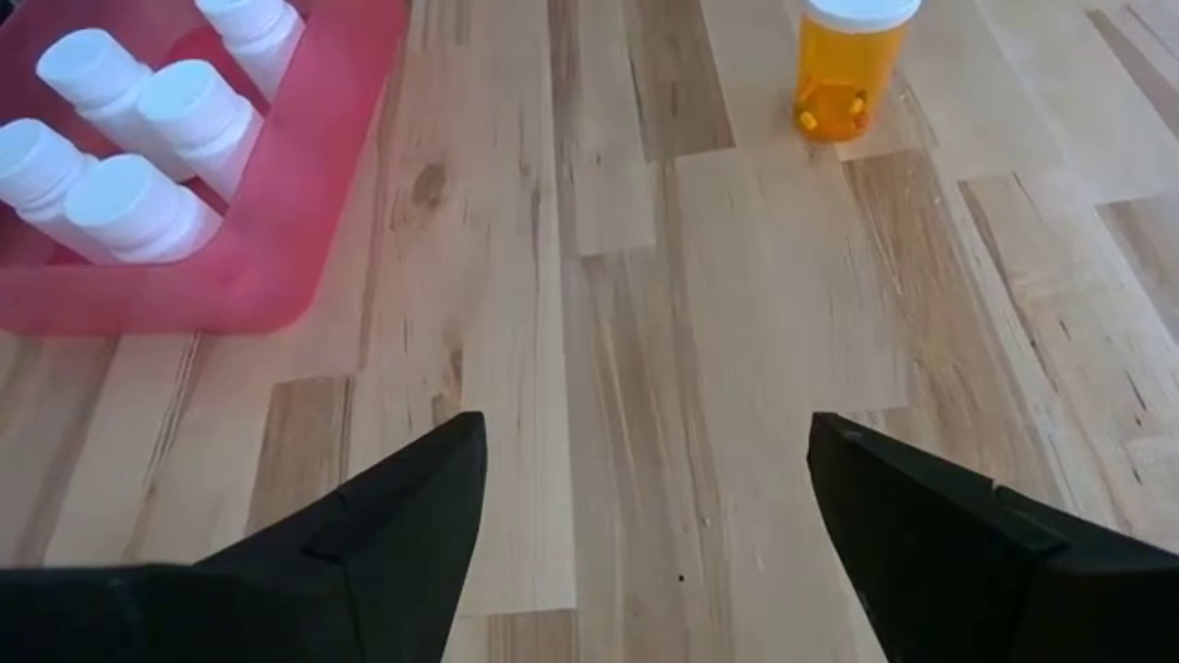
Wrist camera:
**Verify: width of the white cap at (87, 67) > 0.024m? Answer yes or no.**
Yes.

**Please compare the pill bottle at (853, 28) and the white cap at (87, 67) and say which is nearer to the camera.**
pill bottle

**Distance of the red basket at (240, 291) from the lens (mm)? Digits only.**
247

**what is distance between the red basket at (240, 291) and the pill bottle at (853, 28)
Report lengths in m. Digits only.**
0.266

